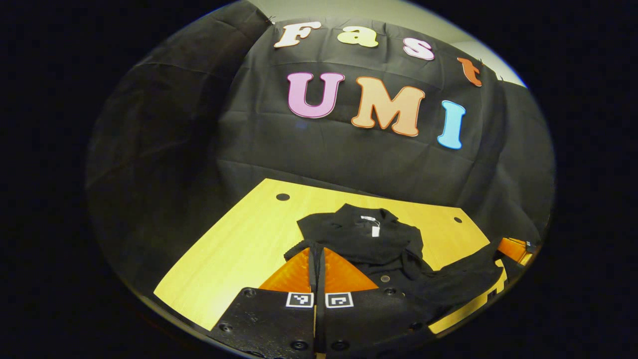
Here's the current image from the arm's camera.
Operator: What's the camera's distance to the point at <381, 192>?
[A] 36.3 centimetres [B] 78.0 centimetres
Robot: B
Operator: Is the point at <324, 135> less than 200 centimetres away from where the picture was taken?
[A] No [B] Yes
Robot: B
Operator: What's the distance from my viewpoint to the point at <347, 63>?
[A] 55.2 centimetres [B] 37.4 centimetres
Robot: A
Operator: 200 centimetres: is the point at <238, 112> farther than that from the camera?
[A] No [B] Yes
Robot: A
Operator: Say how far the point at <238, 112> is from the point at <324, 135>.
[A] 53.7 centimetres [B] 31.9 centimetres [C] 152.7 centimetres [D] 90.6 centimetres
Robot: A
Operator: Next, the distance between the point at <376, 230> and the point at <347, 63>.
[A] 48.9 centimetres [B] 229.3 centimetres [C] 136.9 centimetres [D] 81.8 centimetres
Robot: D
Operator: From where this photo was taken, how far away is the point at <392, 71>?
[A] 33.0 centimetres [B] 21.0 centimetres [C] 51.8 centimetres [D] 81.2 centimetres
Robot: C
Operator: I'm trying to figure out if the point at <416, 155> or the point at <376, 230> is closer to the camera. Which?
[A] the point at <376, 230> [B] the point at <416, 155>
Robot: A
